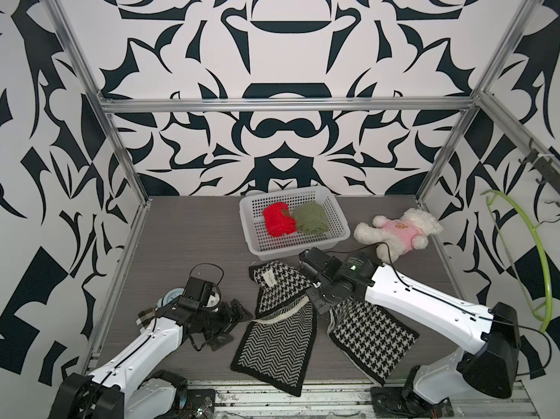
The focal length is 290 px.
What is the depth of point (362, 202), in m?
1.243
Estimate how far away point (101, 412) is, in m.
0.401
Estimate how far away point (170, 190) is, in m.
1.224
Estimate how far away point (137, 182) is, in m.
1.170
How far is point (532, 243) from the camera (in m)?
0.685
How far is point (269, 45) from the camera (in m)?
0.822
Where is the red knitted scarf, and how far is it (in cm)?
(278, 224), 104.1 cm
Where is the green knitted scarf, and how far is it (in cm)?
(311, 218), 106.1 cm
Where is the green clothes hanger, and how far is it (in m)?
(547, 322), 0.656 m
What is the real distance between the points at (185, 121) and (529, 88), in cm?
98.8
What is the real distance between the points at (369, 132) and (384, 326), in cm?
65.3
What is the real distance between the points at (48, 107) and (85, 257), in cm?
42.5
